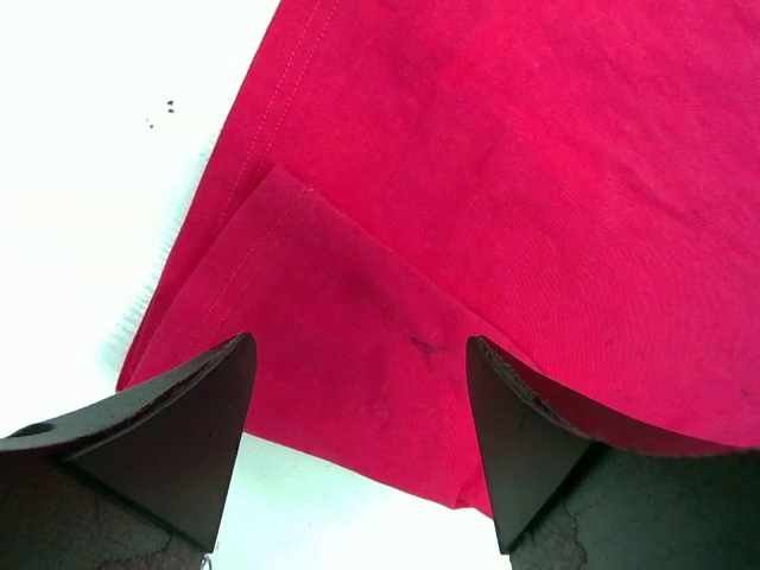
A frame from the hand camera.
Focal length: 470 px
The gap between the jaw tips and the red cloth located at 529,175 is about 142 mm.
